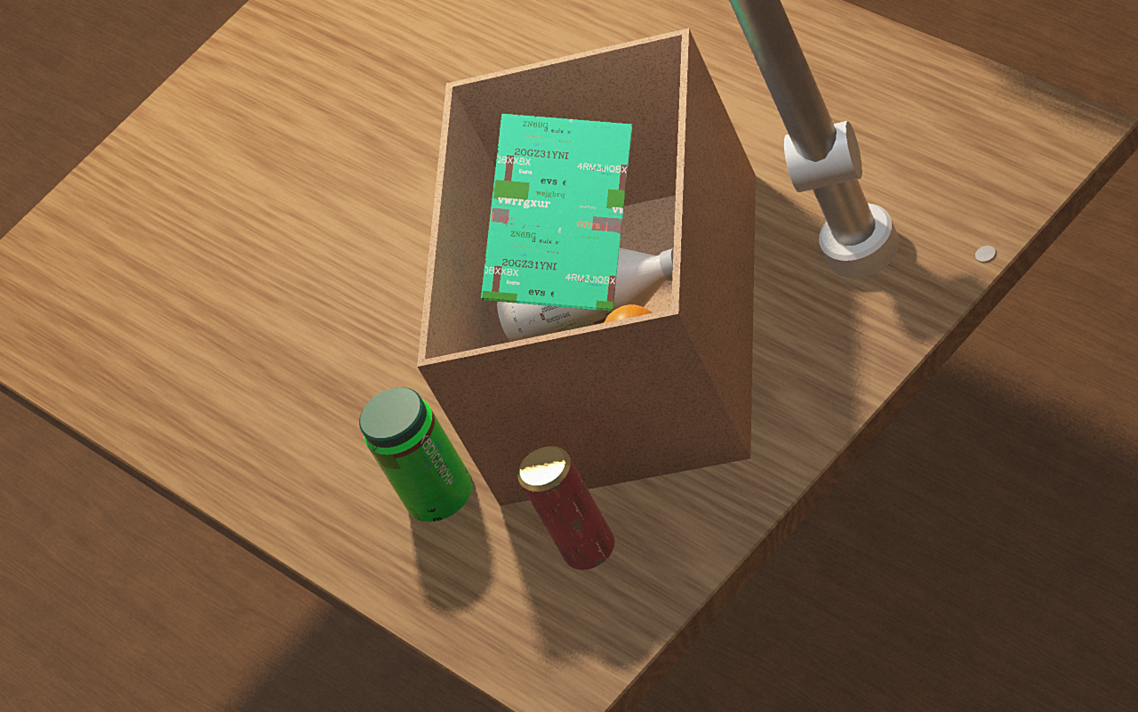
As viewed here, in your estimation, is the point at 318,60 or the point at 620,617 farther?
the point at 318,60

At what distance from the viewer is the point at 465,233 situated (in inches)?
132.99

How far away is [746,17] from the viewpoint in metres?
3.12

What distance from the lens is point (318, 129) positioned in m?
3.81

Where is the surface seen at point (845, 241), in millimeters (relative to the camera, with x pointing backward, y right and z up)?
(-3350, 275, 113)

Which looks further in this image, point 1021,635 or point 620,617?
point 1021,635

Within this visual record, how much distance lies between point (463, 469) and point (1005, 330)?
3.816 feet

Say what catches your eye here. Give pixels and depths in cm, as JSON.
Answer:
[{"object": "jar", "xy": [415, 454], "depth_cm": 327.8}, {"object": "can", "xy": [566, 507], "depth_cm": 317.6}]

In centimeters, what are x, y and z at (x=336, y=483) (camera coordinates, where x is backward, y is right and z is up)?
(-343.9, -23.7, -13.0)

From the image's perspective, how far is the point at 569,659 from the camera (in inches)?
125.34

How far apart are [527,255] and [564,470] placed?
252mm

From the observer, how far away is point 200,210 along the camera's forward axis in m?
3.79

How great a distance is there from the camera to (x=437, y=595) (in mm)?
3293

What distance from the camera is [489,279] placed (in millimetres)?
3297

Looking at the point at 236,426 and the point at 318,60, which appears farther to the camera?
the point at 318,60

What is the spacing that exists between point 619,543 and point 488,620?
146 millimetres

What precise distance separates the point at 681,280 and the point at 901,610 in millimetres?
1037

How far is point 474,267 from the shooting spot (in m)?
3.38
